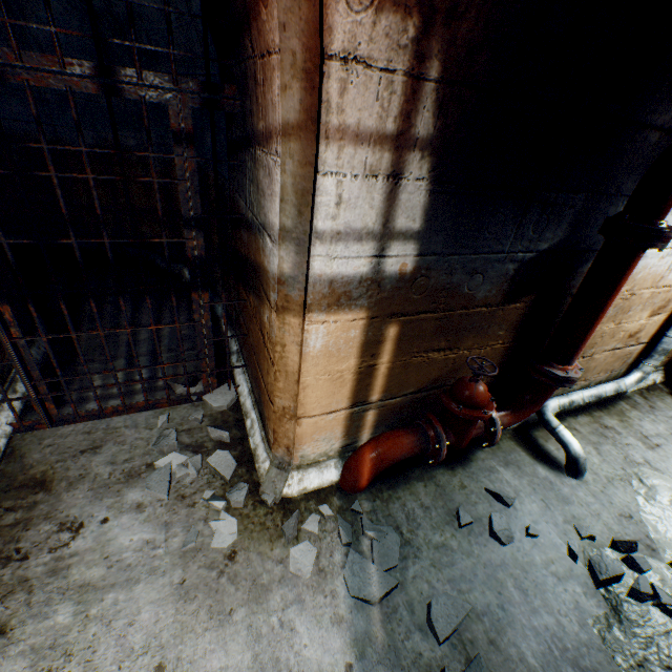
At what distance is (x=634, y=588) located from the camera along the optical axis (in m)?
1.86

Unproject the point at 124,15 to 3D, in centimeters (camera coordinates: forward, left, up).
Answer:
(326, 205, 311)

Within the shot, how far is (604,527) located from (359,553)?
1.73 metres

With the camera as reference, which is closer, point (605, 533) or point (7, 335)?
point (7, 335)

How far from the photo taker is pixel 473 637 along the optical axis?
5.59 feet

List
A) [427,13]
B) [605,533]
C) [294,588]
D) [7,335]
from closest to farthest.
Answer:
[427,13] → [294,588] → [7,335] → [605,533]

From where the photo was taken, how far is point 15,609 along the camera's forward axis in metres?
1.58

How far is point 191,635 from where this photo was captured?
158cm

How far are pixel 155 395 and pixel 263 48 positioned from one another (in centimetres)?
252

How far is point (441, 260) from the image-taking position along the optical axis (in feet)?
5.62

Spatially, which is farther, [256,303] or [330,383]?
[256,303]

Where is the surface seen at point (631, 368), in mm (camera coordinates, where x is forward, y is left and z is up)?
(3451, -3036, -329)

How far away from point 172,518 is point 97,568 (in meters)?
0.39

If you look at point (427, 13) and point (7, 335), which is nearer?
point (427, 13)

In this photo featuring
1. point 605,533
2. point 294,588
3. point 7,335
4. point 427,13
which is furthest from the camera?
point 605,533

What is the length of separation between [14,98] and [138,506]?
17.0 ft

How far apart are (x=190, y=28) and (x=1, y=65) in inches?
126

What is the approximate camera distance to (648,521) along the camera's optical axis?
2.37 m

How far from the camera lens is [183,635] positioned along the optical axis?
158 cm

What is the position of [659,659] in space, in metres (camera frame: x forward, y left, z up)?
(1.67, -1.61, -1.61)

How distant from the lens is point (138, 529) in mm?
1932

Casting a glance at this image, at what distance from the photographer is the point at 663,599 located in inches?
72.2

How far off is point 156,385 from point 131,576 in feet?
4.89
